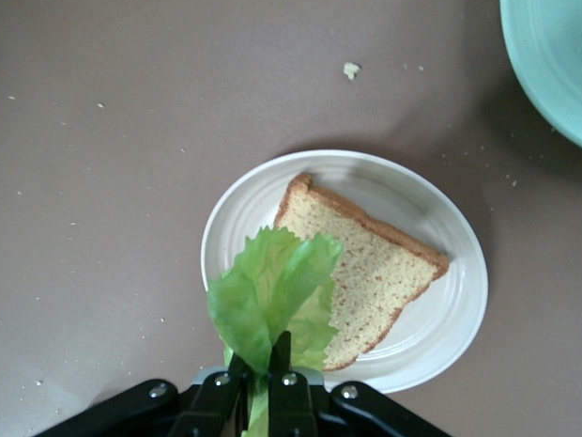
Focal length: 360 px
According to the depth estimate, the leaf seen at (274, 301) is 0.142 meters from the camera.
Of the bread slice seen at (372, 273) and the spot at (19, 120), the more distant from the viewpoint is the spot at (19, 120).
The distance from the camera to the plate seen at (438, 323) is 0.257 meters.
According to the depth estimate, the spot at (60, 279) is 0.370 meters from the camera.
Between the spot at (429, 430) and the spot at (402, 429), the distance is 0.007 meters.
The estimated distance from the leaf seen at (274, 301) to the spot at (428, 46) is 0.164 meters.
